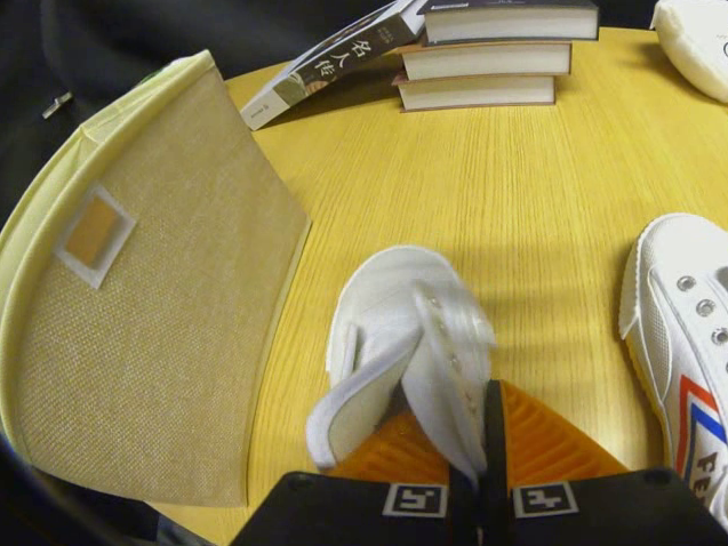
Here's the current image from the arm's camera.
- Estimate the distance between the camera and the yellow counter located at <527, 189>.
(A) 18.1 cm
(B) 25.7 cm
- B
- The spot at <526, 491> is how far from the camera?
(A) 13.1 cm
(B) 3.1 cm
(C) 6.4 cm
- C
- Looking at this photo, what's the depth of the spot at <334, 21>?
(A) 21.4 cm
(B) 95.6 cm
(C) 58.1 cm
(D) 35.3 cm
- C
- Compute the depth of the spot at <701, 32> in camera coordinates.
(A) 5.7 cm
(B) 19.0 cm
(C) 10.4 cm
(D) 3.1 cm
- B
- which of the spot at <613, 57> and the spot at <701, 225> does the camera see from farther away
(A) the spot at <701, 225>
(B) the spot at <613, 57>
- B
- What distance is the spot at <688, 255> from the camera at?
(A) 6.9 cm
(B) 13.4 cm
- B
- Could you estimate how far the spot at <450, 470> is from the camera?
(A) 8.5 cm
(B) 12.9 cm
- A
